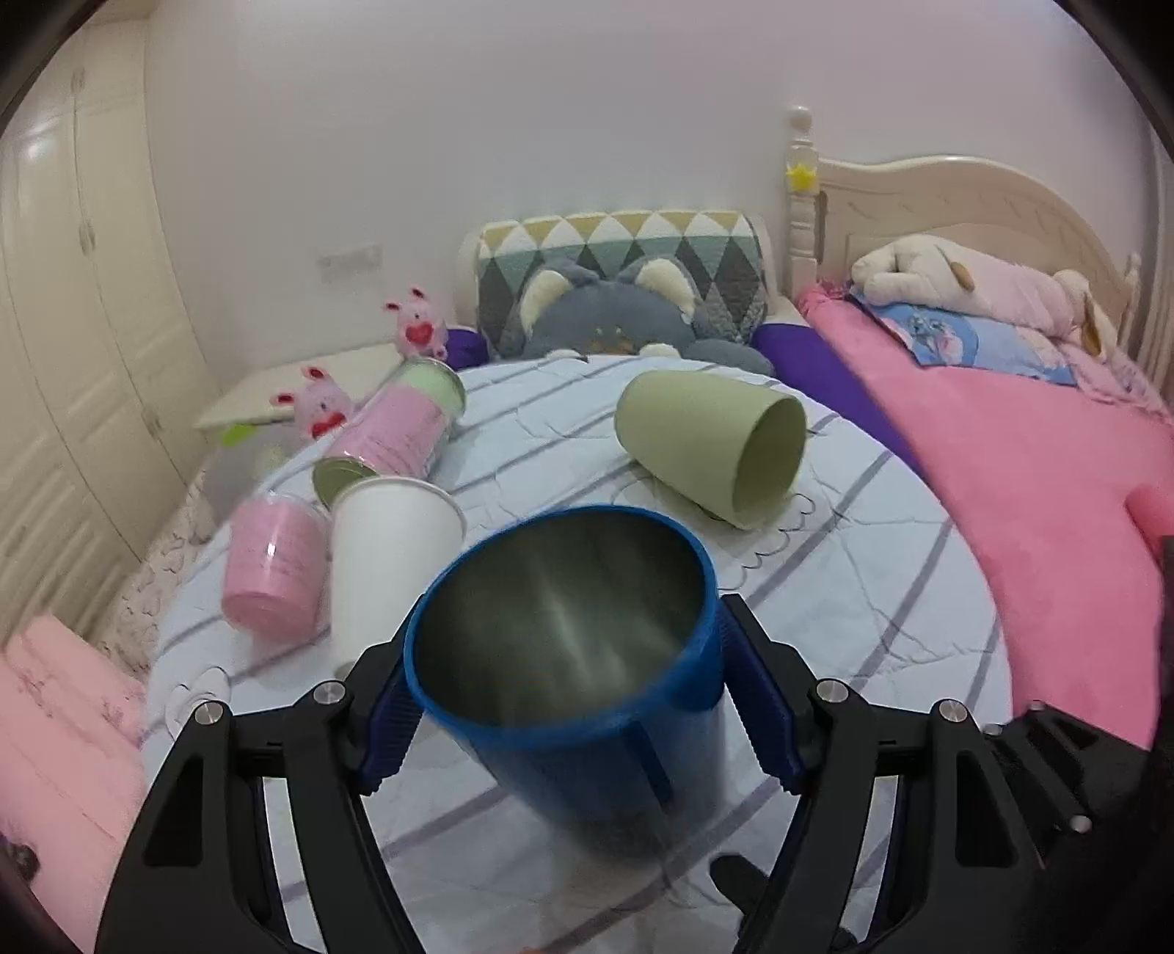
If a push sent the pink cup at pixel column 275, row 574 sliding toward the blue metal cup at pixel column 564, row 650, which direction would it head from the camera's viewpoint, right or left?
Right
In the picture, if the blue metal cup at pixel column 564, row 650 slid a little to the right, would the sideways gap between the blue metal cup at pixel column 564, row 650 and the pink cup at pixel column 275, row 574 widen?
Yes
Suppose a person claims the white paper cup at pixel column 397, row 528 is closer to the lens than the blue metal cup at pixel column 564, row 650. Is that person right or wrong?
Wrong
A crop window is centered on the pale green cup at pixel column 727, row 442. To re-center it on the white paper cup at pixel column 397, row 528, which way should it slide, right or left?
Left
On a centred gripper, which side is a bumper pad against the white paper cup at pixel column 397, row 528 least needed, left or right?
Right
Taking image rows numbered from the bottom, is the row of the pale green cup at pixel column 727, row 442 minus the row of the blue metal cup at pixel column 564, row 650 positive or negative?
Positive
